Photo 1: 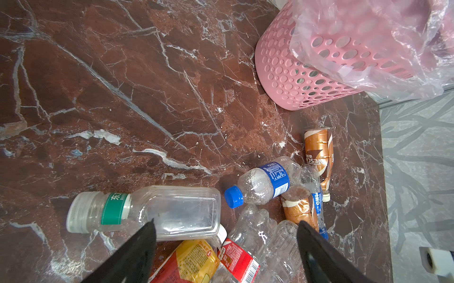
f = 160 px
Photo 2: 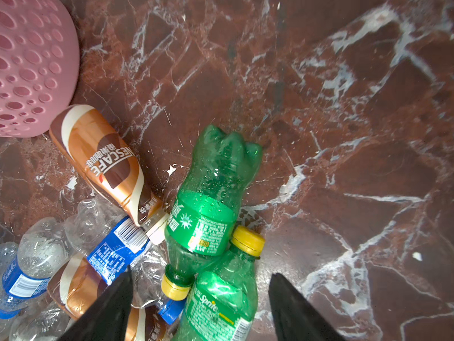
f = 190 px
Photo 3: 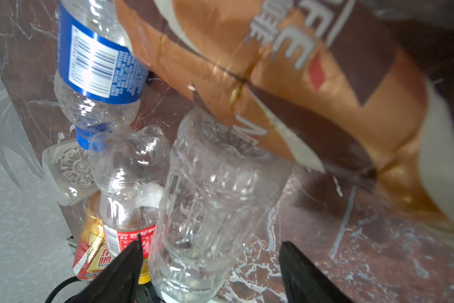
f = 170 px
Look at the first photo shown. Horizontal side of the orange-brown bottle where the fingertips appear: left
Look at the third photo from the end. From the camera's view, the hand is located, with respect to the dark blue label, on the left.
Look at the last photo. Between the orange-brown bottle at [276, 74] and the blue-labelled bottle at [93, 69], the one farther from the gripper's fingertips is the blue-labelled bottle.
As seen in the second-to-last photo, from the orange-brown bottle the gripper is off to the right.
